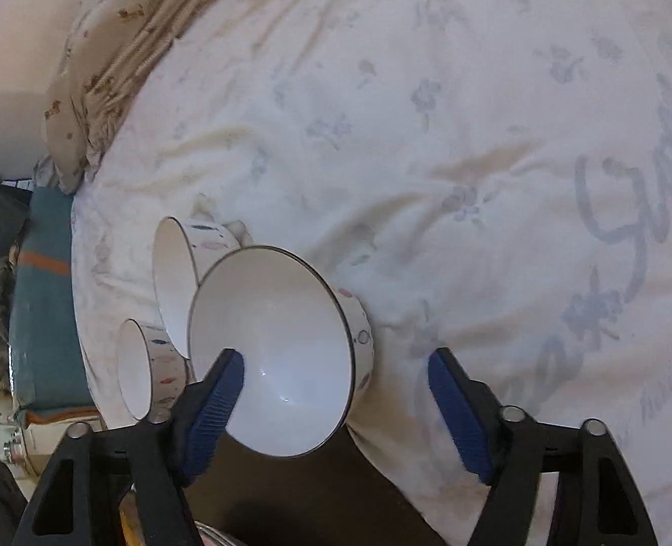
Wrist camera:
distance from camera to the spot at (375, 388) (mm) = 168
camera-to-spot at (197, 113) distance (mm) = 302
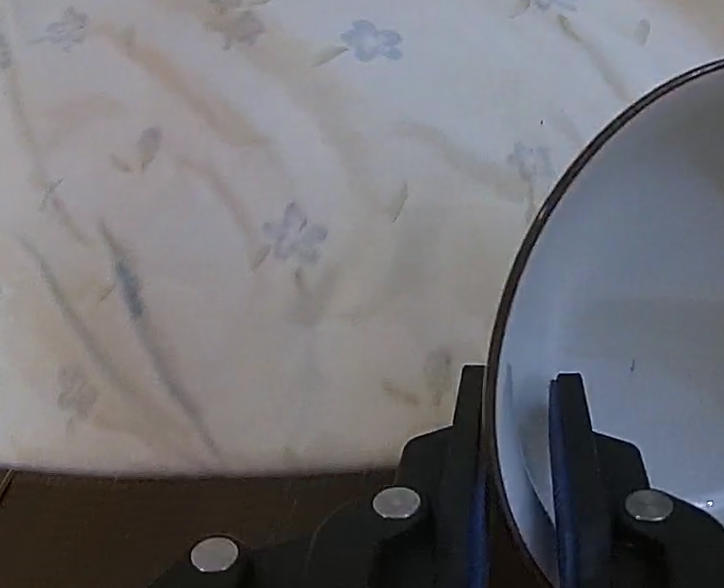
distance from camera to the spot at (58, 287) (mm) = 221
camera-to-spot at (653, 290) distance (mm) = 124
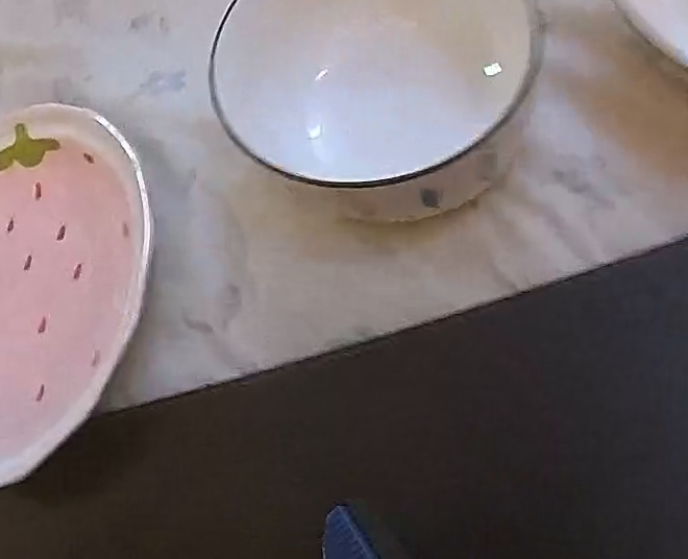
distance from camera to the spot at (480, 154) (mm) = 183
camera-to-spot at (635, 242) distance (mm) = 203
